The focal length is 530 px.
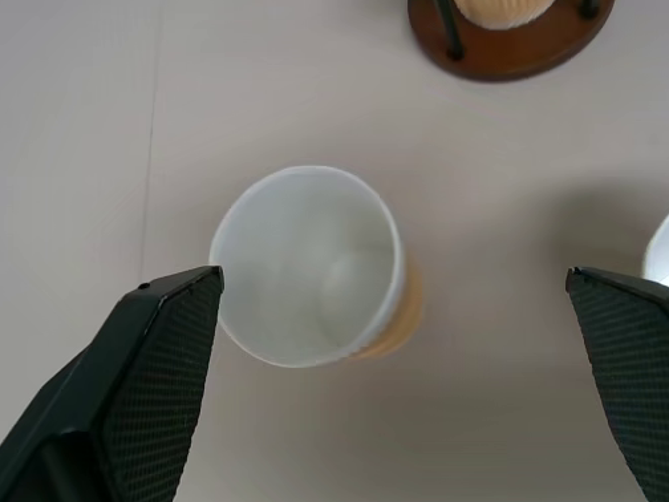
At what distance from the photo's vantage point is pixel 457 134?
10.56 inches

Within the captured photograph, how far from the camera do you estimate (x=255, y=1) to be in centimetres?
33.5

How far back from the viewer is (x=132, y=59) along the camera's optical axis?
36.7cm

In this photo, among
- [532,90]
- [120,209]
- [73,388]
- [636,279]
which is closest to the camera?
[73,388]

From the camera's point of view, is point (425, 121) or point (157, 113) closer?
point (425, 121)

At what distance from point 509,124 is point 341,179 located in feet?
0.370

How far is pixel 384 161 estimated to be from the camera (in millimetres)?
279

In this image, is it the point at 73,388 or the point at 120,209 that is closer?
the point at 73,388

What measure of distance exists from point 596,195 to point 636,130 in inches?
1.42

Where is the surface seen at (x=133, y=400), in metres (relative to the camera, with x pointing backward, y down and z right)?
(-0.065, 0.018, -0.025)

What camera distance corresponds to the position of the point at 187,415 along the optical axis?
8.4 cm

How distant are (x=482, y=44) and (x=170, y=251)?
213mm

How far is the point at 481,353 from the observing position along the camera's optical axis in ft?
0.790

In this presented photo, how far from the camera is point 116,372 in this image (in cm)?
6.3

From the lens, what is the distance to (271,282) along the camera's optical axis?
0.221 metres

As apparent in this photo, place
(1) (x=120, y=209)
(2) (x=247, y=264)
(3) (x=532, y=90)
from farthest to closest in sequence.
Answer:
1. (1) (x=120, y=209)
2. (3) (x=532, y=90)
3. (2) (x=247, y=264)

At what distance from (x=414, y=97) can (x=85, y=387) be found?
250mm

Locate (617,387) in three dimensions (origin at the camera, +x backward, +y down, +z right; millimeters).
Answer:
(-86, 23, 47)

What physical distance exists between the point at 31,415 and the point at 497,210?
0.228m

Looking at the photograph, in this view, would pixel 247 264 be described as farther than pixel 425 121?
No

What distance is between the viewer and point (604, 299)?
9.1 cm

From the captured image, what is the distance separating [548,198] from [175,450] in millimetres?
217

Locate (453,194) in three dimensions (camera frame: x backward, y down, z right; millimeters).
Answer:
(-263, -28, 60)
